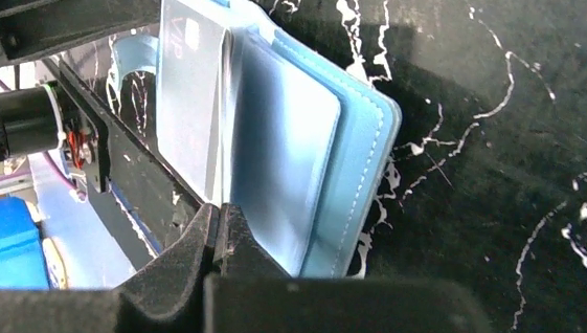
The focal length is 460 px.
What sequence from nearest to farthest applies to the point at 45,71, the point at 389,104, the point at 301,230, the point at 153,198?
1. the point at 389,104
2. the point at 301,230
3. the point at 153,198
4. the point at 45,71

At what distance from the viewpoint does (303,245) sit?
16.7 centimetres

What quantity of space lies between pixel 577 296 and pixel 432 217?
1.53 inches

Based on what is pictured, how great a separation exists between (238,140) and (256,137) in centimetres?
1.5

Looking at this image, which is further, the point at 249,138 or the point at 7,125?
the point at 7,125

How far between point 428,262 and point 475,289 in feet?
0.050

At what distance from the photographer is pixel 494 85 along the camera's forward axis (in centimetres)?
11.6

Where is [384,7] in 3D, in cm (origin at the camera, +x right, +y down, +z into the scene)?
(2.6, -4.6, 13.3)

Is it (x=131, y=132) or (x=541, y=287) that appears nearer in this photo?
(x=541, y=287)

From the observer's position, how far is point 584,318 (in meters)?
0.114

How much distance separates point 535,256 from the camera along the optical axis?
0.391 ft

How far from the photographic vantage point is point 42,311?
0.031 metres

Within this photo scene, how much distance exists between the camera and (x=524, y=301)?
0.124m

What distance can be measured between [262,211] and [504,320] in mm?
93

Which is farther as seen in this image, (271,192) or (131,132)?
(131,132)

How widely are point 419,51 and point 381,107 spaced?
0.018 m

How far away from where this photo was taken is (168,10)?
8.13 inches

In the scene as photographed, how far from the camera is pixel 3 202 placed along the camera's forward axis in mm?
742

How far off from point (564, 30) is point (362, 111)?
0.051 m

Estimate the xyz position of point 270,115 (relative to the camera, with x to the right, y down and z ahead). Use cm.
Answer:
(-0.9, -1.9, 16.9)

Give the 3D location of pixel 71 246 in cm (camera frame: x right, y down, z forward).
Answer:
(-29.7, 10.7, 57.8)

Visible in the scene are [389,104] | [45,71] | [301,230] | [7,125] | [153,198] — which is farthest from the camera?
[45,71]

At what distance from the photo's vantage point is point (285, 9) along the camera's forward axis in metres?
0.164
